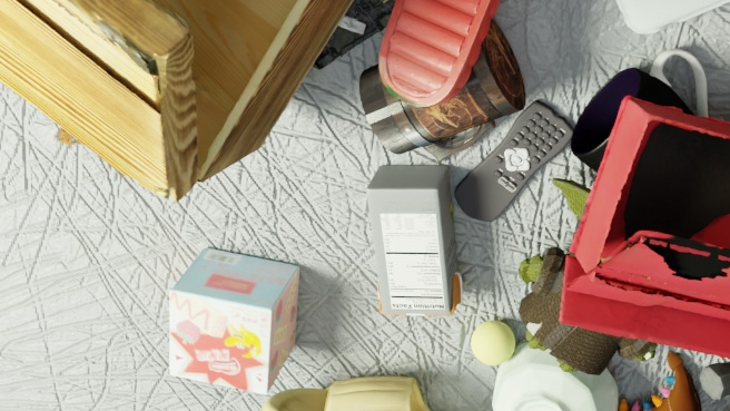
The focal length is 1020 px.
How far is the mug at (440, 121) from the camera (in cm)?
81.4
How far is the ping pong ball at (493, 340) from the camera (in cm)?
92.0
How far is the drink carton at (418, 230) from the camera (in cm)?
88.1
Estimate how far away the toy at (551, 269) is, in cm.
86.1
